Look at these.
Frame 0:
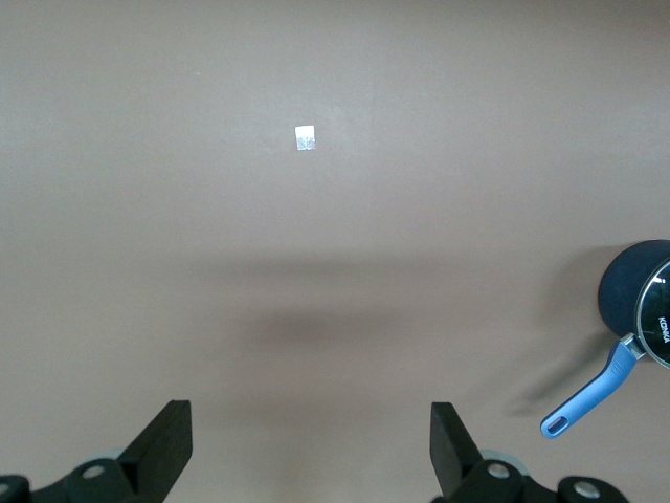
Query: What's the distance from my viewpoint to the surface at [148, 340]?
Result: The depth of the surface at [148, 340] is 58.5 cm.
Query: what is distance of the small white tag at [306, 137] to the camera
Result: Relative to the camera, the small white tag at [306, 137] sits at a depth of 54.2 cm.
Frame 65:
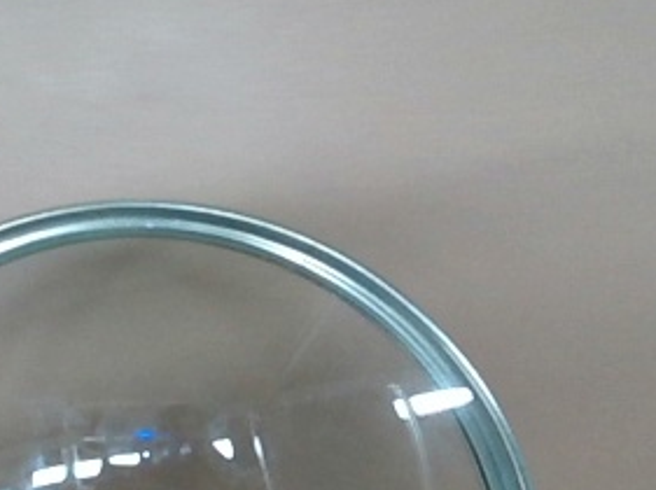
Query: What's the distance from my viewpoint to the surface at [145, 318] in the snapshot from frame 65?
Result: Measured from the camera, the surface at [145, 318] in the snapshot from frame 65 is 31.2 cm away.
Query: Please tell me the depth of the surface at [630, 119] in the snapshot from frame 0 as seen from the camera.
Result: Seen from the camera, the surface at [630, 119] in the snapshot from frame 0 lies at a depth of 54.9 cm.
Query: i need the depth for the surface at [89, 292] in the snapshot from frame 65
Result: The surface at [89, 292] in the snapshot from frame 65 lies at roughly 30.5 cm from the camera.
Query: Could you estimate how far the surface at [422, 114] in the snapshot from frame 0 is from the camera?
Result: Along the camera's viewing axis, the surface at [422, 114] in the snapshot from frame 0 is 54.1 cm out.
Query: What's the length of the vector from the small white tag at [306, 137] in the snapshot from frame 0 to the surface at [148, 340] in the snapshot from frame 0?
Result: Measured in 3D, the distance from the small white tag at [306, 137] in the snapshot from frame 0 to the surface at [148, 340] in the snapshot from frame 0 is 36.6 cm.
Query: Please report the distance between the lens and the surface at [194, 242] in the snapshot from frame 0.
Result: The camera's distance to the surface at [194, 242] in the snapshot from frame 0 comes out to 56.2 cm.
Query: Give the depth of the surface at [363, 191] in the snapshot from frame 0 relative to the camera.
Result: The surface at [363, 191] in the snapshot from frame 0 sits 55.6 cm from the camera.
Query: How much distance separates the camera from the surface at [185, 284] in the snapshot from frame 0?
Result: The range from the camera to the surface at [185, 284] in the snapshot from frame 0 is 57.2 cm.
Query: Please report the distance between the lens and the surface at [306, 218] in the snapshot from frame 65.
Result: Along the camera's viewing axis, the surface at [306, 218] in the snapshot from frame 65 is 32.2 cm out.
